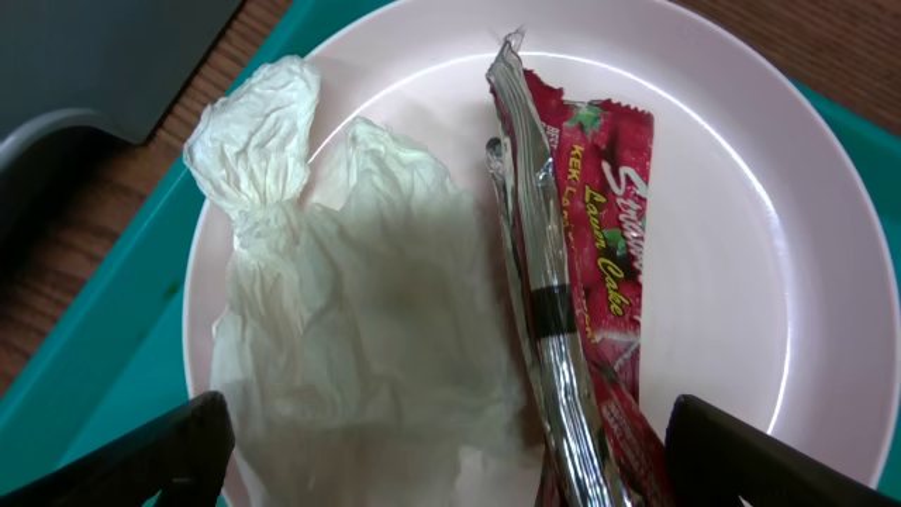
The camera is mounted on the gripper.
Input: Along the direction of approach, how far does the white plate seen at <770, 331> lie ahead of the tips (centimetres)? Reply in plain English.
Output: Measured along the approach axis, the fingertips are short of the white plate seen at <770, 331> by 3.3 cm.
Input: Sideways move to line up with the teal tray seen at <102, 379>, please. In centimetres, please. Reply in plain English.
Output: The left/right gap between the gripper fingers and the teal tray seen at <102, 379> measures 10.3 cm left.
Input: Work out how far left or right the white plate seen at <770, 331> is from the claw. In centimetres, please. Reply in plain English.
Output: The sideways correction needed to align the end effector with the white plate seen at <770, 331> is 8.9 cm right.
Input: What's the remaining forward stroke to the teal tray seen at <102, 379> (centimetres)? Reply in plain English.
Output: The fingertips would come level with the teal tray seen at <102, 379> after a forward move of 3.4 cm.
